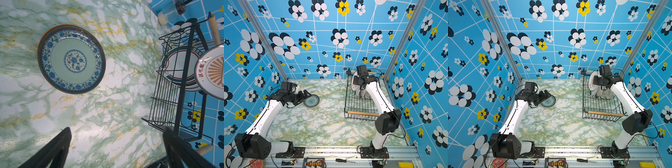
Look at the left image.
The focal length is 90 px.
Question: How far sideways must you move the gripper to be aligned with the blue-patterned plate at [71, 59]?
Answer: 10.7 cm to the left

Question: Tell me the along-axis distance from the gripper's tips to the blue-patterned plate at [71, 59].
Answer: 16.2 cm

Question: Is the blue-patterned plate at [71, 59] higher or lower than the gripper's aim point in the wrist camera, and by what distance?
Answer: 2.4 cm up

